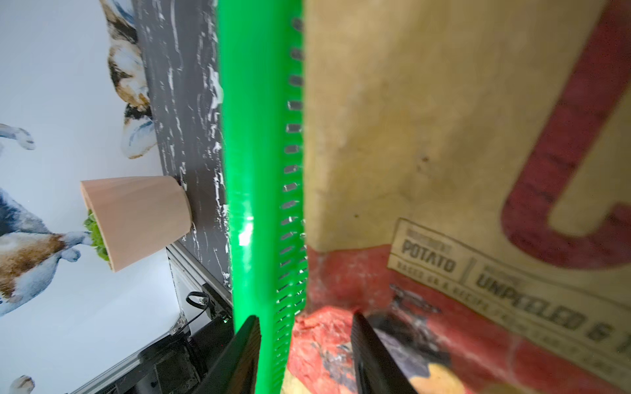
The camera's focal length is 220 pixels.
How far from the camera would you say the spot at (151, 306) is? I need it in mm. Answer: Estimated at 600 mm.
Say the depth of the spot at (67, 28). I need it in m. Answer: Close to 0.362 m.
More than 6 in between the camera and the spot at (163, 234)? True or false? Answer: true
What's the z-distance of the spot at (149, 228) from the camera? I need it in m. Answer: The depth is 0.342 m.
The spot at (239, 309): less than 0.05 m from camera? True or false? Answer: false
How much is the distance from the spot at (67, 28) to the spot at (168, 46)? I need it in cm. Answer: Somewhere around 21.6 cm.
